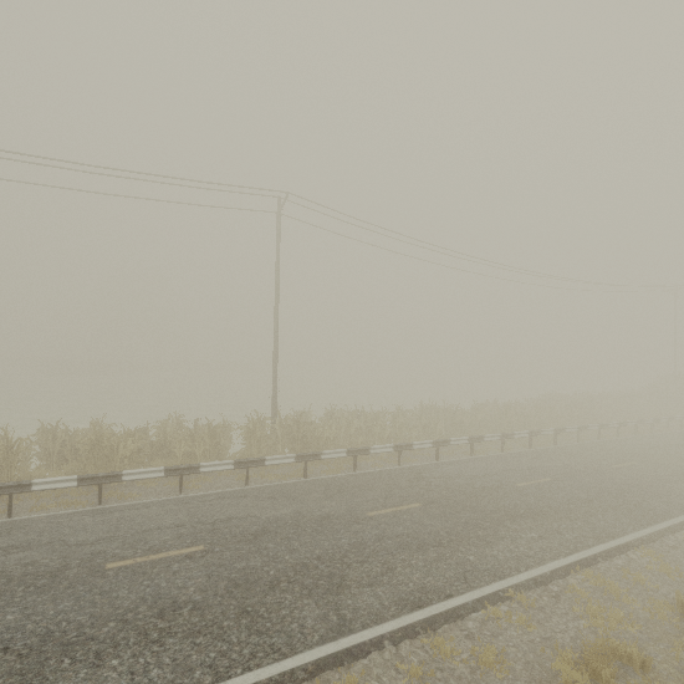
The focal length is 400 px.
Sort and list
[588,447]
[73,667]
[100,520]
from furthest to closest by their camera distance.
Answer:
[588,447], [100,520], [73,667]

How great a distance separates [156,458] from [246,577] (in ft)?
30.4

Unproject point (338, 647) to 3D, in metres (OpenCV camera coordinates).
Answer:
(-0.04, 4.61, 5.80)

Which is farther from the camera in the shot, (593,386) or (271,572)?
(593,386)

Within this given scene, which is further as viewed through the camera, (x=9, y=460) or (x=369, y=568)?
(x=9, y=460)

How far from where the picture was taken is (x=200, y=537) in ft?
29.0

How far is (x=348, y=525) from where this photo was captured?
380 inches

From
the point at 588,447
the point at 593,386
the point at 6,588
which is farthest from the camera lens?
the point at 593,386

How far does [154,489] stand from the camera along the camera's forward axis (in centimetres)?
1254

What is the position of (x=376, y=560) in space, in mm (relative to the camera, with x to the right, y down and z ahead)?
(722, 4596, 8128)

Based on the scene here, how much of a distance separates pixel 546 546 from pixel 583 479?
6.28m

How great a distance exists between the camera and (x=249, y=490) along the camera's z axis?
39.8ft

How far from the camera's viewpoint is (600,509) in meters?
11.3

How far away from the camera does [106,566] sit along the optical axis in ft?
25.0

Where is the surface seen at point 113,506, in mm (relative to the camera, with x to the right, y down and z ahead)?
(-6092, 4457, 10707)

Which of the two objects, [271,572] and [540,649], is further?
[271,572]

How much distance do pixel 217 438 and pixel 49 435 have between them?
570cm

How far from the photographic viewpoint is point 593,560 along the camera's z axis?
28.3 feet

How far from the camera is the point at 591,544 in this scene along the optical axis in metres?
9.22
